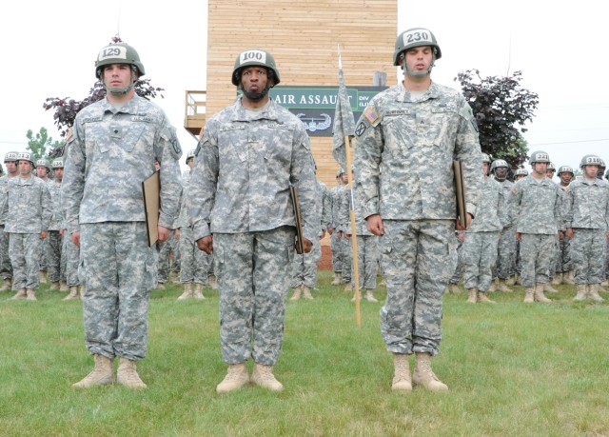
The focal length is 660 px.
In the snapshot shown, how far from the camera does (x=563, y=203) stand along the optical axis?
12.7 meters

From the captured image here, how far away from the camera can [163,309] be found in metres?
9.81

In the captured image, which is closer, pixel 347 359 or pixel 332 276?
pixel 347 359

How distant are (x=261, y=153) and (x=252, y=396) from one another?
178 cm

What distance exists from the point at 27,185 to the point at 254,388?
9.48 metres

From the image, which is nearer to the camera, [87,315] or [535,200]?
[87,315]

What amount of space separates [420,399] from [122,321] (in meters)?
2.32

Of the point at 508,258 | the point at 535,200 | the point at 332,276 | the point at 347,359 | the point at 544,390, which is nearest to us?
the point at 544,390

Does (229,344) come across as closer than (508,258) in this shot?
Yes

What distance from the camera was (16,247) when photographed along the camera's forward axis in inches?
487

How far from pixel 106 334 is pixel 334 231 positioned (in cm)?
1022

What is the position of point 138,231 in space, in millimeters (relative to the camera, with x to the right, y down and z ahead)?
(-1290, 103, 5152)

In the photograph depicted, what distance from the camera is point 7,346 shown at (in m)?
6.90

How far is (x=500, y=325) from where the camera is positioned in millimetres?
8336

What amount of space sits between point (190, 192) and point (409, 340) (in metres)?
2.04

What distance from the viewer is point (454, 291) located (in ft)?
43.7

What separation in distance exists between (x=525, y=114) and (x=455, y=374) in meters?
13.9

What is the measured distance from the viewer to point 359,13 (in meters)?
21.3

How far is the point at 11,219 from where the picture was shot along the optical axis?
12.4 metres

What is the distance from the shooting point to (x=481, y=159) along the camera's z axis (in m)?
5.06

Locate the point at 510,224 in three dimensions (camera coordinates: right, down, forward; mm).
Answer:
(4272, 118, 13758)

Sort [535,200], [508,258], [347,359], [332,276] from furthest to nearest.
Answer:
[332,276], [508,258], [535,200], [347,359]

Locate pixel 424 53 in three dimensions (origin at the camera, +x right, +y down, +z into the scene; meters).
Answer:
(0.91, -1.25, 5.04)
